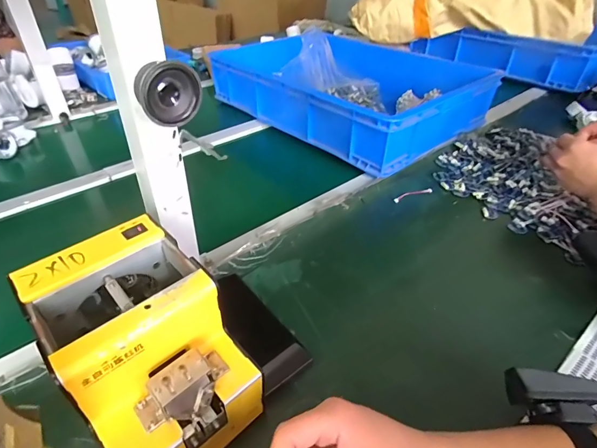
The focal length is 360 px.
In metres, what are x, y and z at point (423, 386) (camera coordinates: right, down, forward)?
(0.125, 0.165, 0.374)

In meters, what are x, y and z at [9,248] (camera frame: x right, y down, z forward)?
(-0.787, 0.067, 0.941)

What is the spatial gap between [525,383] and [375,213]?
348 millimetres

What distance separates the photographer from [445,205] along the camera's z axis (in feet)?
2.130

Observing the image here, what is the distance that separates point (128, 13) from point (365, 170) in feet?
1.631

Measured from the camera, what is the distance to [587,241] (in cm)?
48.9

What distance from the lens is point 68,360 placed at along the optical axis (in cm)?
23.1

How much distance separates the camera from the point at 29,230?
96.2cm

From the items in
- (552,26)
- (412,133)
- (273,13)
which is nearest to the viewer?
(412,133)

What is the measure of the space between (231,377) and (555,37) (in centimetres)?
134.5

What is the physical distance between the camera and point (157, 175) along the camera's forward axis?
36.4cm

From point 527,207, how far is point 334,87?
501mm

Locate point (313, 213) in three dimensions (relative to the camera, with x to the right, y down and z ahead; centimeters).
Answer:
(2.4, -1.7, 60.0)

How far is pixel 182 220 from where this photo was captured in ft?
1.348

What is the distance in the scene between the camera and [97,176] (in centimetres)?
70.6

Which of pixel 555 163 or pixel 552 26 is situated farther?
pixel 552 26

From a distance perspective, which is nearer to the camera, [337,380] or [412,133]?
[337,380]

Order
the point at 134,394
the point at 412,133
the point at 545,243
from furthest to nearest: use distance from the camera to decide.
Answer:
the point at 412,133 > the point at 545,243 > the point at 134,394

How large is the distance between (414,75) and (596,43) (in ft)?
2.214

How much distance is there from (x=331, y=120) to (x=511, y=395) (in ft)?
1.769

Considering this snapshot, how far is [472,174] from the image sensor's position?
71.4 cm

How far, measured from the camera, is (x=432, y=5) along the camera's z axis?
1.141 m

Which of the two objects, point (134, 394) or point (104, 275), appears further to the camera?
point (104, 275)
